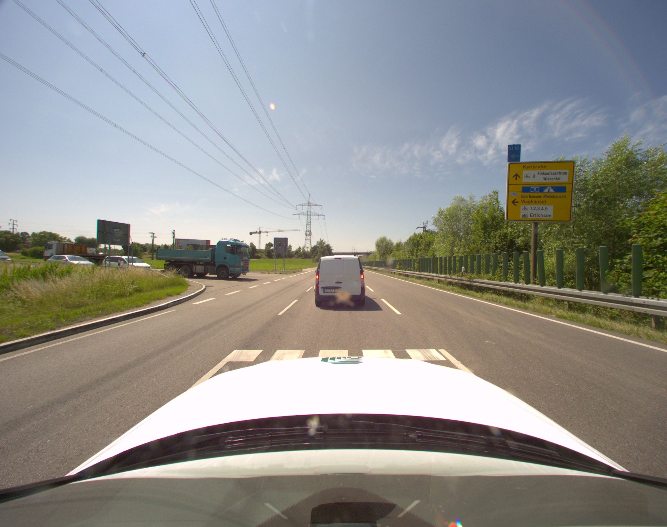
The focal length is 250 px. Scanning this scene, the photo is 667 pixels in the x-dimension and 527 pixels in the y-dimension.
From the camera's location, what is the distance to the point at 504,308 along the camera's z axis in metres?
7.98

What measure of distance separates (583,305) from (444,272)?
9.28 meters

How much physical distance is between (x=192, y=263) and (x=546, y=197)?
24919 millimetres

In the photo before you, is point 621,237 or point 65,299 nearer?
point 65,299

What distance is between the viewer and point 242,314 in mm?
7375

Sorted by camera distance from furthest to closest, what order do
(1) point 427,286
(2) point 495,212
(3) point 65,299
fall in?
(2) point 495,212 > (1) point 427,286 > (3) point 65,299

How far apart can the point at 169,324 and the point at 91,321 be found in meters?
1.86

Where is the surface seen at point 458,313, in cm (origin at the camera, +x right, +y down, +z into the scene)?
(353, 150, 731)

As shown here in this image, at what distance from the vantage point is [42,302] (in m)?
7.26

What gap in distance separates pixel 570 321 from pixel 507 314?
1309 mm

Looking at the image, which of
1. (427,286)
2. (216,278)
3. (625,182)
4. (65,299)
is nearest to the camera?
(65,299)

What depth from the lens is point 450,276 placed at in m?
14.0

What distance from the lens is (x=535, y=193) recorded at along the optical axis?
1049 cm

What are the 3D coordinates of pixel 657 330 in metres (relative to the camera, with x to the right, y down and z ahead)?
(6.61, 1.40, 5.17)

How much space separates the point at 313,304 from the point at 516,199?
956 cm

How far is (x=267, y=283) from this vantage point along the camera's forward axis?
19.1 m

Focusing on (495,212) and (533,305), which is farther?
(495,212)

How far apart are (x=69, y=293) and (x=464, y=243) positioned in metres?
22.0

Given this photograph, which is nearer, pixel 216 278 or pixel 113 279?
pixel 113 279

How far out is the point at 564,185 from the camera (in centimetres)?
1033

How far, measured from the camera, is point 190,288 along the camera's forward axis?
1451 centimetres

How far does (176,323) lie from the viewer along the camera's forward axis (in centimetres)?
664

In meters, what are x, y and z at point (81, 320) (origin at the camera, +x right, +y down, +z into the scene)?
(-6.25, 1.41, 6.08)
